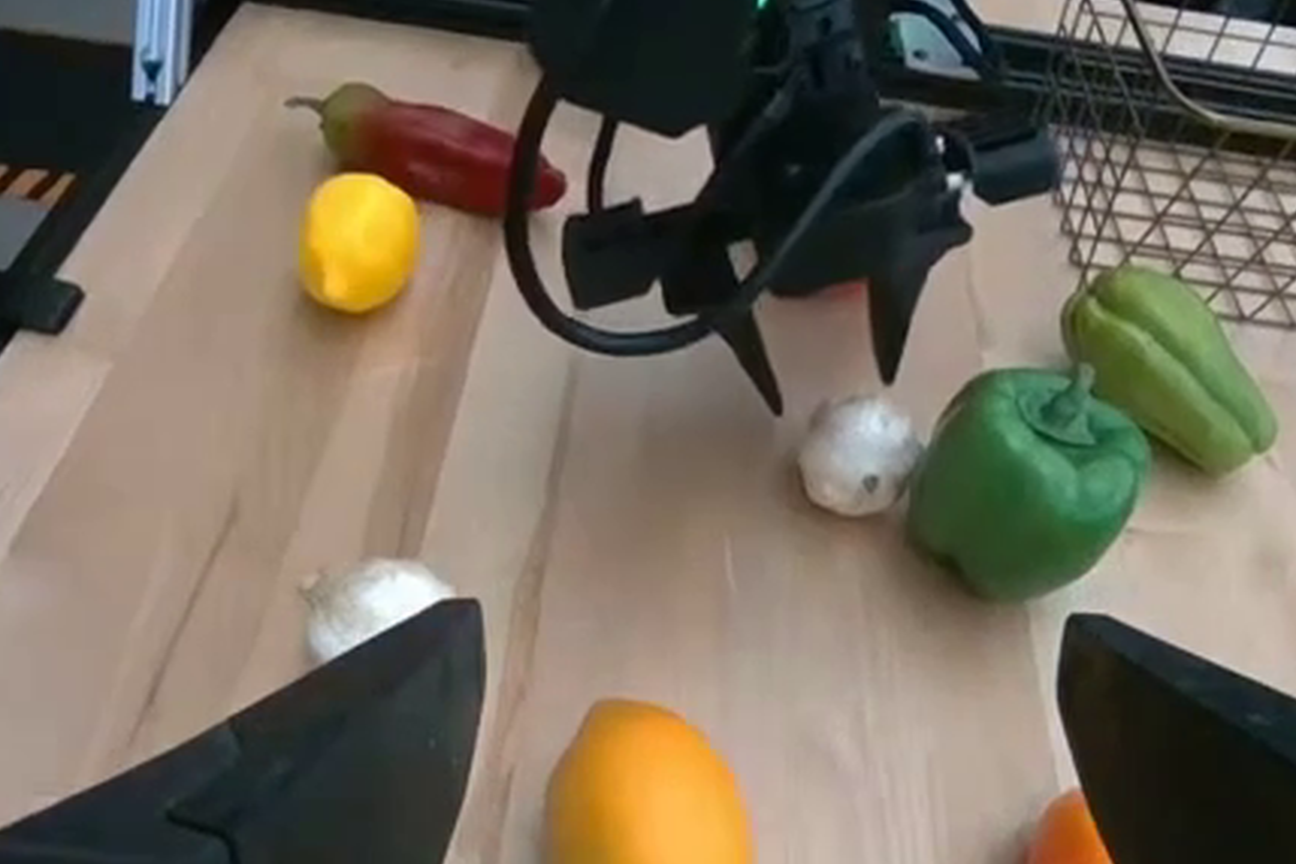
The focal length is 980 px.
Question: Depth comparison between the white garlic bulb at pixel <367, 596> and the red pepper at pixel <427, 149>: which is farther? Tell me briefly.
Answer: The red pepper is the more distant one.

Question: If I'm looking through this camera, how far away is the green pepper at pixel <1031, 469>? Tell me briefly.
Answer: Close to 329 millimetres.

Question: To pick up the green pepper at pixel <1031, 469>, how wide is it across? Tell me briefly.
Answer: It's about 72 millimetres across.

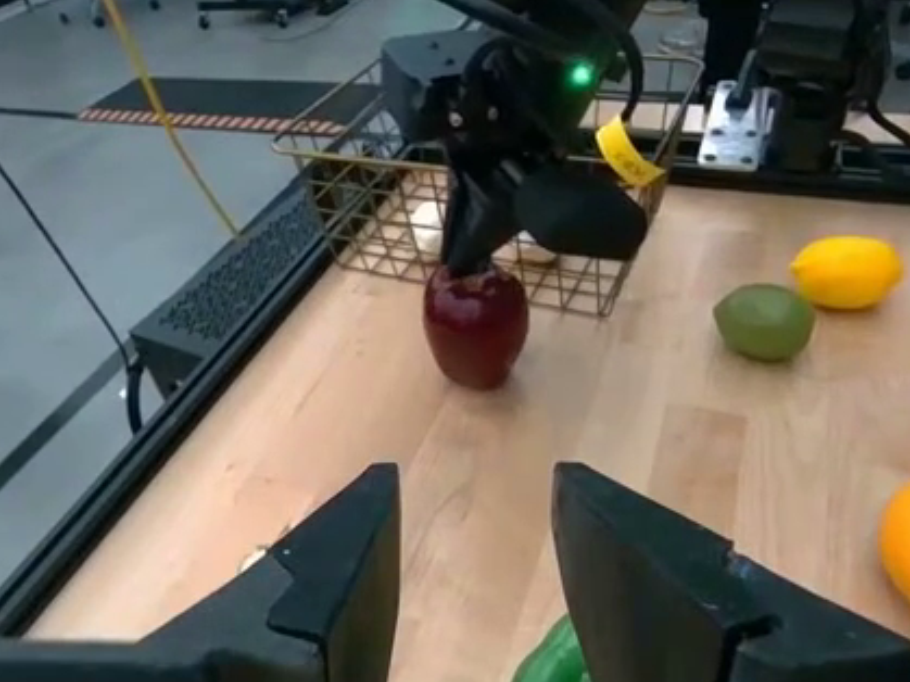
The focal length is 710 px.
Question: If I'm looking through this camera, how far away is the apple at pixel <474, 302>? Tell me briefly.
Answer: Close to 438 millimetres.

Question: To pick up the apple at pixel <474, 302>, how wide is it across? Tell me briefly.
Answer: It's about 65 millimetres across.

